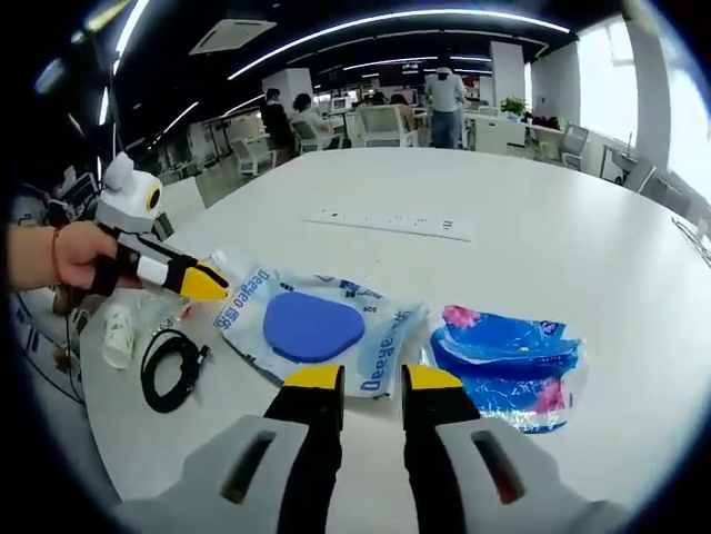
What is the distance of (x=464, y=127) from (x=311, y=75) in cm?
463.9

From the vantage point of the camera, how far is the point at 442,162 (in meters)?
0.62

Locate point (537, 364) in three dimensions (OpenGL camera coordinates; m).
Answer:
(0.128, -0.080, -0.130)

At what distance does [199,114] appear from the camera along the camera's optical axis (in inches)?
140.03

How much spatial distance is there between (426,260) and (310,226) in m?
0.21

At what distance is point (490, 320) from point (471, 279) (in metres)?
0.07

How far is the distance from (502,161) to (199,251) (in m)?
0.87

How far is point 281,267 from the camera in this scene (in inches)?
12.35

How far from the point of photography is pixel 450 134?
223.6 cm

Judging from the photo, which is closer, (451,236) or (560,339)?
(560,339)

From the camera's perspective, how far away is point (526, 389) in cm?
13.0

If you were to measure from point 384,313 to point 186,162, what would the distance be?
5.85 meters

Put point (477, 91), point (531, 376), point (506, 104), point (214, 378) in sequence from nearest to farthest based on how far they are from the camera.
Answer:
point (531, 376) → point (214, 378) → point (506, 104) → point (477, 91)

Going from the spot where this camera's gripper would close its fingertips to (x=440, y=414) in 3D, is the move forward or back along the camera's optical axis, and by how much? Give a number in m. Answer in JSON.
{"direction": "back", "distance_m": 0.063}

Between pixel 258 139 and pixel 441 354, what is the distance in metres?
3.99

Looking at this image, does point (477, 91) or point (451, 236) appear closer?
point (451, 236)

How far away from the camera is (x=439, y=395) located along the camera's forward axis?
76 millimetres

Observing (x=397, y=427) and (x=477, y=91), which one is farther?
(x=477, y=91)

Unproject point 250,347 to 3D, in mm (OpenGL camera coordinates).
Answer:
(-115, -87, -198)

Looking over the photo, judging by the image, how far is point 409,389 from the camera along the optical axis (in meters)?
0.08

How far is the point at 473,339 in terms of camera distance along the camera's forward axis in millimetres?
181

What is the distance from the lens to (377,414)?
0.495 feet

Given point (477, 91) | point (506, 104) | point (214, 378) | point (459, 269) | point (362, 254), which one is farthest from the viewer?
point (477, 91)

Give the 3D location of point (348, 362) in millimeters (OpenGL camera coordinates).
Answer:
(-16, -86, -182)

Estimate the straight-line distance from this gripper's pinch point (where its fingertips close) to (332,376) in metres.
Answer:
0.04

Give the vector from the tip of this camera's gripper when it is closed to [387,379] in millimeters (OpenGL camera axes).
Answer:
(2, -27, -17)

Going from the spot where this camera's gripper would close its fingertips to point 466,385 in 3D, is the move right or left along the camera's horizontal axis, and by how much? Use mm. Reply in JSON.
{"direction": "right", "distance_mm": 63}
